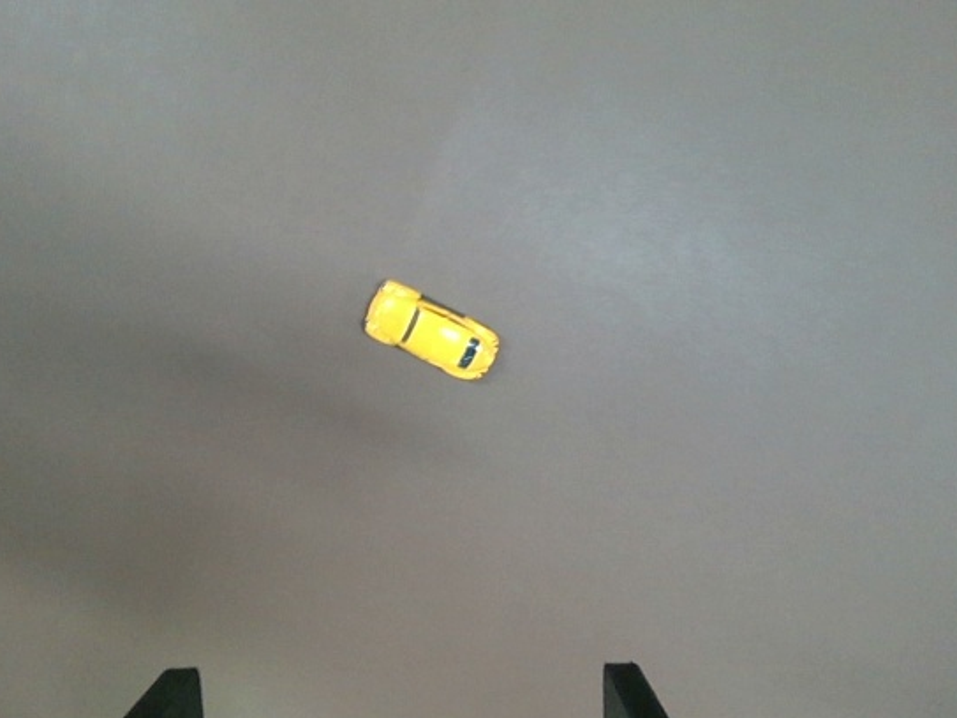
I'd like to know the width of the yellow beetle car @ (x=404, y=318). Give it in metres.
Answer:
Maybe 0.042 m.
